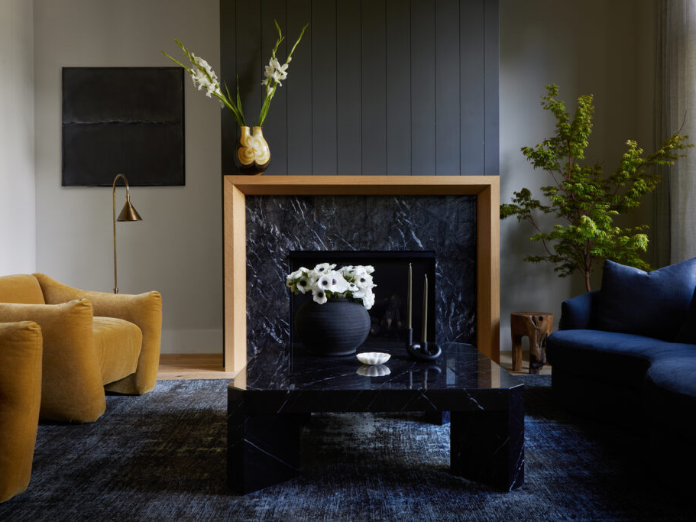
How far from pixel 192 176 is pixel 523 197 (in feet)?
8.46

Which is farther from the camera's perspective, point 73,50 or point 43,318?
point 73,50

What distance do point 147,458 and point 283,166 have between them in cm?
221

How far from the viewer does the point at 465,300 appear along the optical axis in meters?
3.92

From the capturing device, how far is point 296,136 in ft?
12.6

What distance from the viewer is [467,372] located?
6.76ft

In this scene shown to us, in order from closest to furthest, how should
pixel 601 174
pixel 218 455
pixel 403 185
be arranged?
1. pixel 218 455
2. pixel 403 185
3. pixel 601 174

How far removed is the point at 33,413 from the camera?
1827 mm

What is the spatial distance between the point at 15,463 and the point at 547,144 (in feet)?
11.6

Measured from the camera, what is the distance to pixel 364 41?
385cm

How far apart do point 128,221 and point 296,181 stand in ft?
4.63

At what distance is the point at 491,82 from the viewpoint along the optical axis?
385 centimetres

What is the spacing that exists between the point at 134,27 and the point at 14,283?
2561 mm

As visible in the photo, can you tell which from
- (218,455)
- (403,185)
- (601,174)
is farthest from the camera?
(601,174)

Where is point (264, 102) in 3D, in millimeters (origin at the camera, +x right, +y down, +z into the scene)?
(-556, -1058, 3775)

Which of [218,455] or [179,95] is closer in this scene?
[218,455]

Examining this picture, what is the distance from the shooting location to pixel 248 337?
155 inches

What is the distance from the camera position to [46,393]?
250 cm

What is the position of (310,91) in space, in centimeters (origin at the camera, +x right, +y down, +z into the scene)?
(-25, -116, 385)

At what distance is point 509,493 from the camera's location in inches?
71.8

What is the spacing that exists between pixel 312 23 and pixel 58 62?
7.19ft

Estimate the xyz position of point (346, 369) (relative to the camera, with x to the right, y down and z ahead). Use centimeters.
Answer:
(-1, 41, 211)

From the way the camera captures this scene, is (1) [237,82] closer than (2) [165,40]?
Yes
